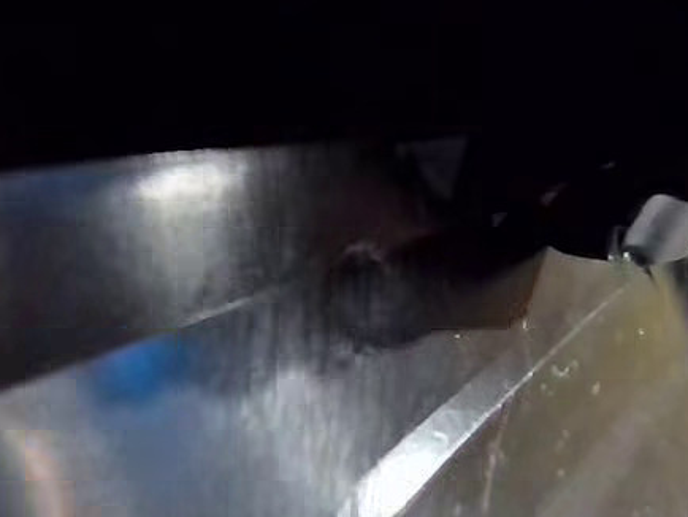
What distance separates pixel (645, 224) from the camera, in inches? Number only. 3
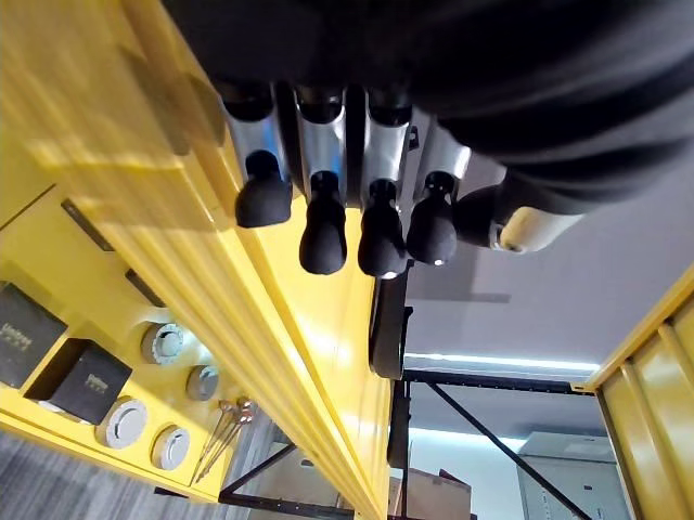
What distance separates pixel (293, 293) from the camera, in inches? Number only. 7
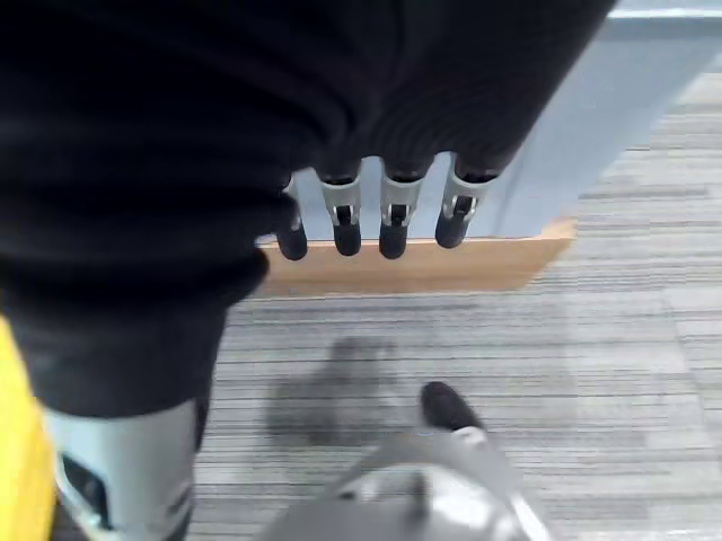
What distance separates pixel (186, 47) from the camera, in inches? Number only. 2
